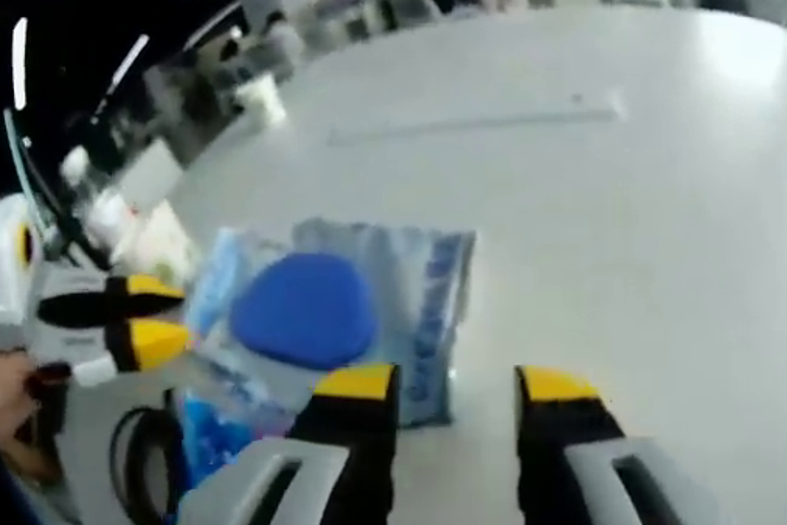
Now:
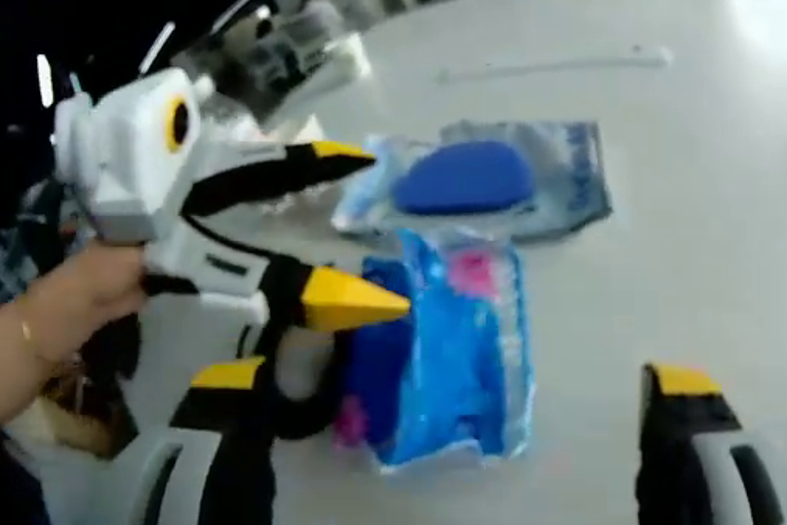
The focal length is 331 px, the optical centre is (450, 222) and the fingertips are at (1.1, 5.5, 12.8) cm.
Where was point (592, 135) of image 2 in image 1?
[460, 264]
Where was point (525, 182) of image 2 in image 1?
[359, 334]
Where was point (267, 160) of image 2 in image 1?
[89, 291]
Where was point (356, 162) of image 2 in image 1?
[164, 300]
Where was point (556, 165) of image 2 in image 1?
[403, 312]
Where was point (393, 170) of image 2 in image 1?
[241, 277]
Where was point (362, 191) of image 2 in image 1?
[207, 303]
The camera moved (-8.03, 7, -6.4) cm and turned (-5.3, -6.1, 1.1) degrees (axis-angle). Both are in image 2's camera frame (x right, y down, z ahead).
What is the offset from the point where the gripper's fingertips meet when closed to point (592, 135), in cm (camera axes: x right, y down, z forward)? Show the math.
Match in image 1: (460, 264)
Lens distortion: too large to triangulate
Estimated depth ~ 22.0 cm
Right of the camera ~ 10.3 cm
Down from the camera ~ -6.4 cm
From the fingertips = (right, down, depth) - fingertips = (10.3, -6.4, 22.0) - (1.1, 5.5, 12.8) = (9.2, -11.9, 9.2) cm
Between the fingers? no
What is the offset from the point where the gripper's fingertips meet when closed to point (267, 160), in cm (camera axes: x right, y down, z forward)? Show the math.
Match in image 1: (89, 291)
Lens distortion: too large to triangulate
Estimated depth ~ 18.4 cm
Right of the camera ~ -11.6 cm
Down from the camera ~ -3.9 cm
From the fingertips = (right, down, depth) - fingertips = (-11.6, -3.9, 18.4) - (1.1, 5.5, 12.8) = (-12.7, -9.4, 5.6) cm
Between the fingers? no
